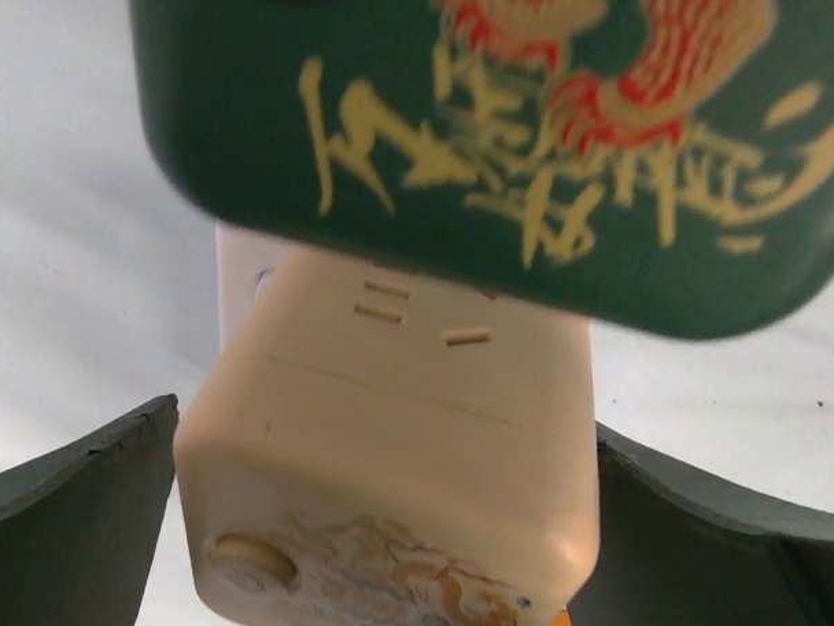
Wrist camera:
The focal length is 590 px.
TCP lateral offset to the cream cube socket located at (390, 439): 6 millimetres right
distance from camera to the cream cube socket located at (390, 439): 75 millimetres
